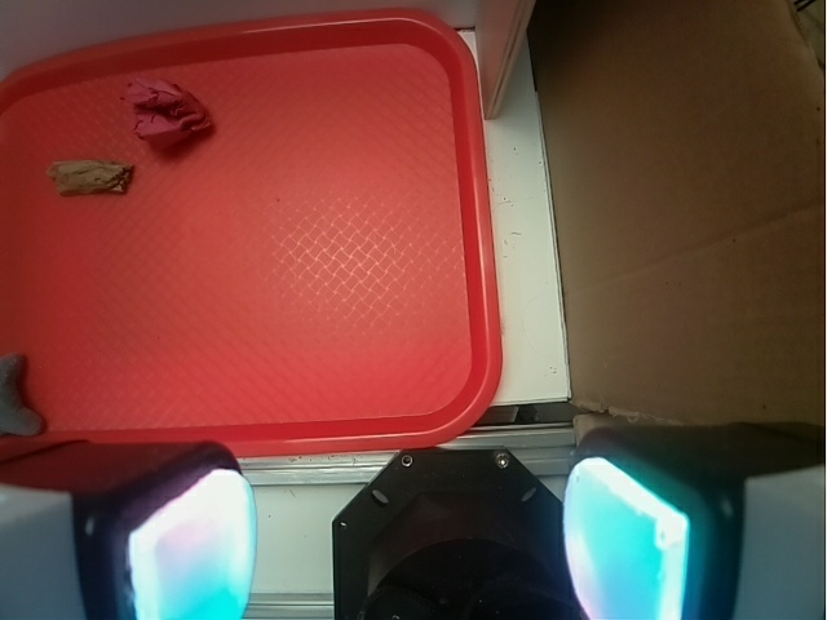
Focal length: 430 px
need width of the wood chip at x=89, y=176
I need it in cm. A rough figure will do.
approx. 3 cm

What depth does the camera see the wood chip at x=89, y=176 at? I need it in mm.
approx. 331 mm

